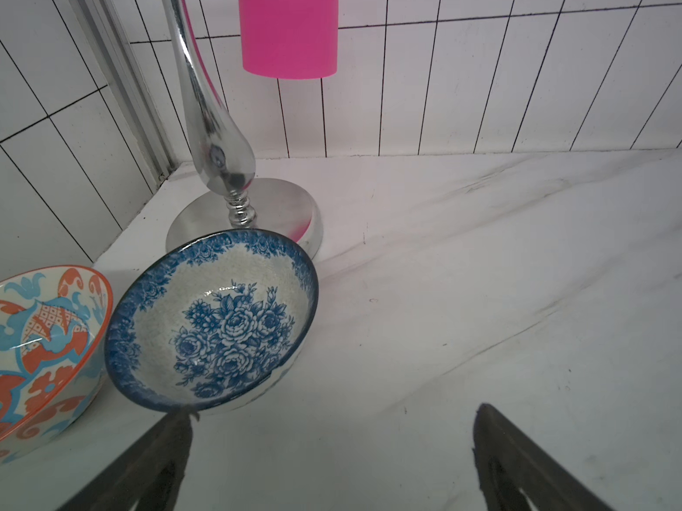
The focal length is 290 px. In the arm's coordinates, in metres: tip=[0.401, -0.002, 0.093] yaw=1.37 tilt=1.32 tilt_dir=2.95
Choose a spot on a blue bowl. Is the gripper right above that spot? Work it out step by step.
Blue bowl: pixel (211, 322)
Going straight down, the gripper lands at: (326, 484)
Error right in the picture ≈ -0.079 m
Error up in the picture ≈ 0.086 m
Picture right, in the arm's axes = (cos(yaw), sin(yaw)) = (cos(1.37), sin(1.37)) = (0.199, 0.980)
Picture up, in the arm's axes = (-sin(yaw), cos(yaw)) = (-0.980, 0.199)
Move = error right × picture right + error up × picture up = -0.079 × (0.199, 0.980) + 0.086 × (-0.980, 0.199) = (-0.100, -0.060) m
New position = tip + move = (0.401, -0.002) + (-0.100, -0.060) = (0.301, -0.062) m
Distance to move = √((-0.100)² + (-0.060)²) = 0.117 m
Lined up (within 0.02 m)? 0.117 ≥ 0.02, so no
